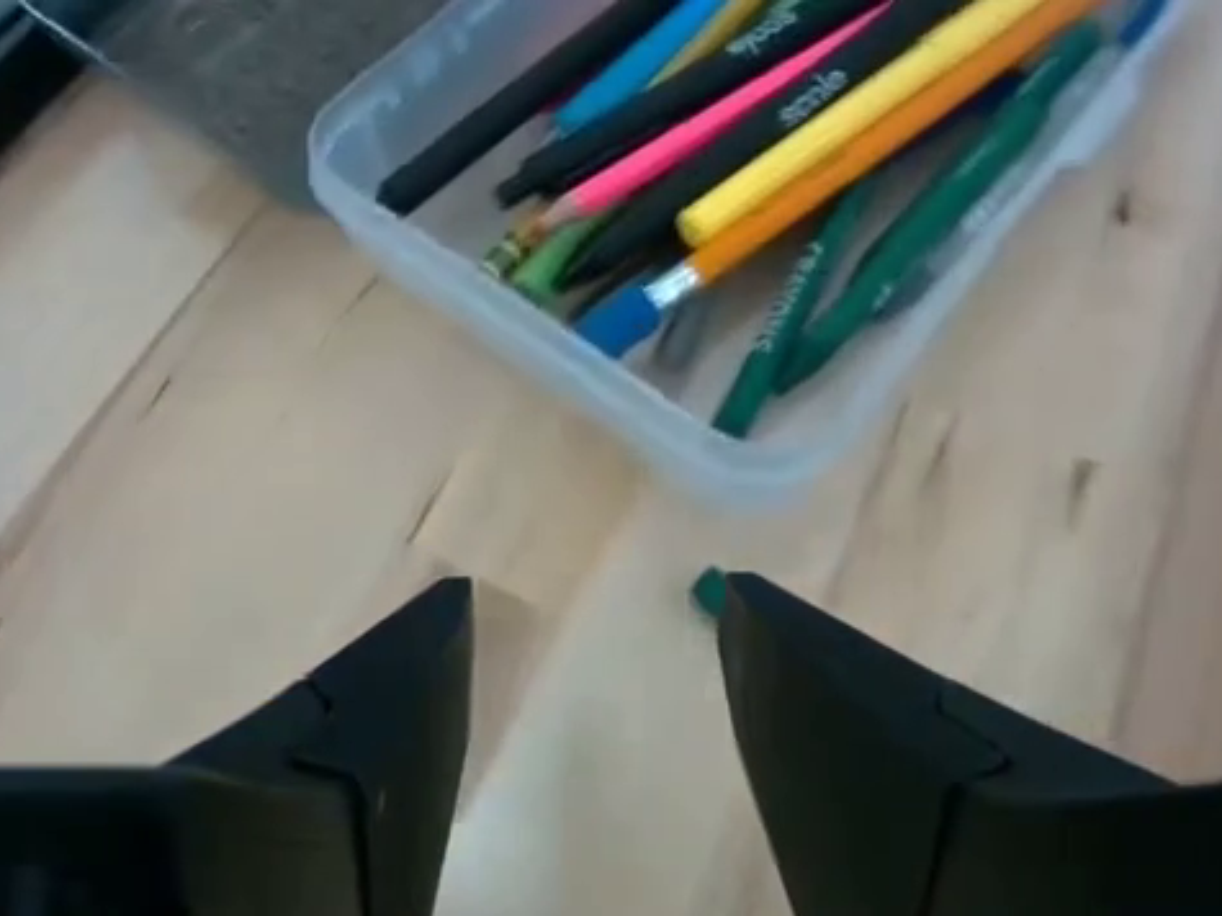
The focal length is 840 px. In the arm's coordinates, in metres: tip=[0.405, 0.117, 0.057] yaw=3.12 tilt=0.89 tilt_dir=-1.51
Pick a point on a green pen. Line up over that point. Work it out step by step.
Green pen: pixel (935, 217)
Spot straight below the gripper: (612, 727)
Gap right in the picture ≈ 0.076 m
Gap up in the picture ≈ 0.100 m
Picture right, in the arm's axes = (cos(yaw), sin(yaw)) = (cos(3.12), sin(3.12)) = (-1.000, 0.022)
Picture up, in the arm's axes = (-sin(yaw), cos(yaw)) = (-0.022, -1.000)
Move = gap right * picture right + gap up * picture up = 0.076 * (-1.000, 0.022) + 0.100 * (-0.022, -1.000) = (-0.078, -0.098) m
Goal = tip + move = (0.405, 0.117) + (-0.078, -0.098) = (0.327, 0.019) m
Distance to move = sqrt((-0.078)^2 + (-0.098)^2) = 0.125 m
Lined up to begin with (within 0.02 m)? 0.125 >= 0.02, so no
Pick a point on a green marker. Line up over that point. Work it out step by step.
Green marker: pixel (819, 256)
Spot straight below the gripper: (612, 727)
Gap right in the picture ≈ 0.051 m
Gap up in the picture ≈ 0.095 m
Picture right, in the arm's axes = (cos(yaw), sin(yaw)) = (cos(3.12), sin(3.12)) = (-1.000, 0.022)
Picture up, in the arm's axes = (-sin(yaw), cos(yaw)) = (-0.022, -1.000)
Move = gap right * picture right + gap up * picture up = 0.051 * (-1.000, 0.022) + 0.095 * (-0.022, -1.000) = (-0.053, -0.094) m
Goal = tip + move = (0.405, 0.117) + (-0.053, -0.094) = (0.352, 0.023) m
Distance to move = sqrt((-0.053)^2 + (-0.094)^2) = 0.108 m
Lined up to begin with (within 0.02 m)? 0.108 >= 0.02, so no
